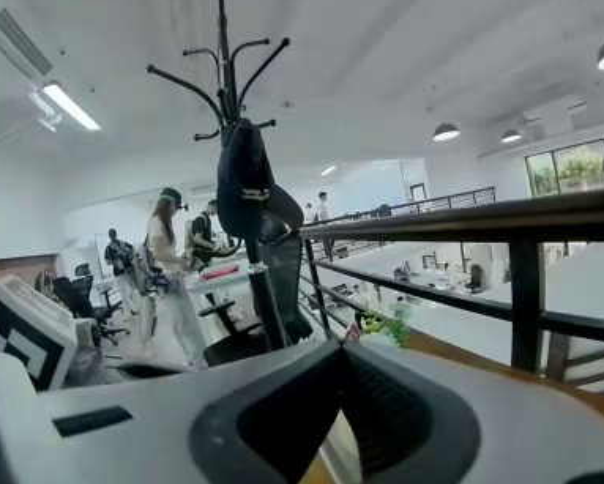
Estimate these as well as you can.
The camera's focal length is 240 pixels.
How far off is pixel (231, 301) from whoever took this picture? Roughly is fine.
1.5 meters.
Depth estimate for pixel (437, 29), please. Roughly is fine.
2.3 meters.
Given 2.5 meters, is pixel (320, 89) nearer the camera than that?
No.
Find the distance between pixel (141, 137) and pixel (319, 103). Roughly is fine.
3.1 meters.
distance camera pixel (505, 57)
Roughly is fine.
2.5 meters.
